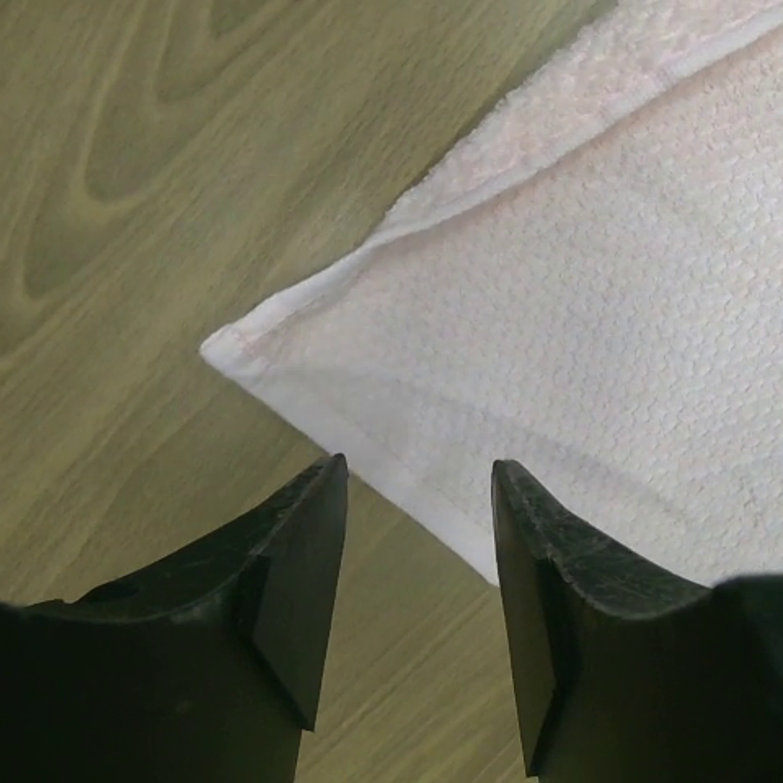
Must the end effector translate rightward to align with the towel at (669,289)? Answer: yes
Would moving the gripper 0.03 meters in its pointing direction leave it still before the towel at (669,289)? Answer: yes
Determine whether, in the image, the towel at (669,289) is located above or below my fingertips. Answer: above
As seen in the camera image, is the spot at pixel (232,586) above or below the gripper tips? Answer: below
